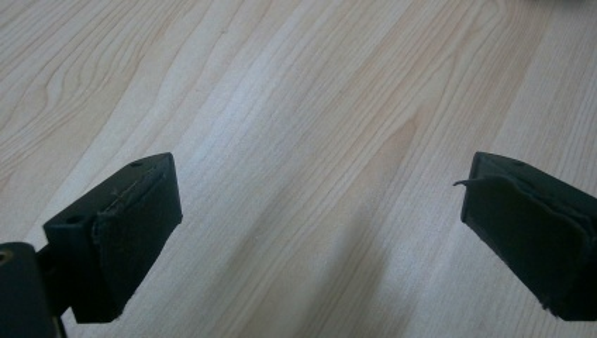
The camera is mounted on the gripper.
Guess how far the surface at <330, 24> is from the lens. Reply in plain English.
The z-distance from the camera to the surface at <330, 24> is 17.4 centimetres.
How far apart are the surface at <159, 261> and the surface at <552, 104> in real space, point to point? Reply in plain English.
The straight-line distance between the surface at <159, 261> and the surface at <552, 104> is 20.8 centimetres.
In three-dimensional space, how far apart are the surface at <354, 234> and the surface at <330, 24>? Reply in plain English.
The vector from the surface at <354, 234> to the surface at <330, 24> has a length of 11.9 centimetres.
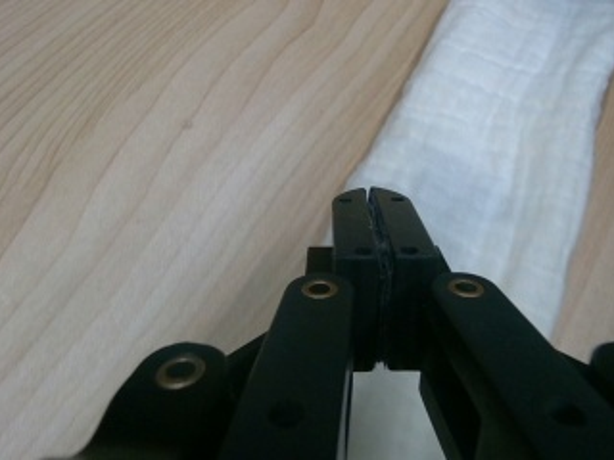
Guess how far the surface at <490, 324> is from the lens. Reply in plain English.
The z-distance from the camera to the surface at <490, 324> is 6.3 centimetres.
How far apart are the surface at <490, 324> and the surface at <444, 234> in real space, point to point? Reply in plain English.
The straight-line distance between the surface at <490, 324> and the surface at <444, 234> is 8.4 centimetres.
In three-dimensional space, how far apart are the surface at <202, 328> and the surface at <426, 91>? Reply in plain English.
The vector from the surface at <202, 328> to the surface at <426, 91> has a length of 12.5 centimetres.
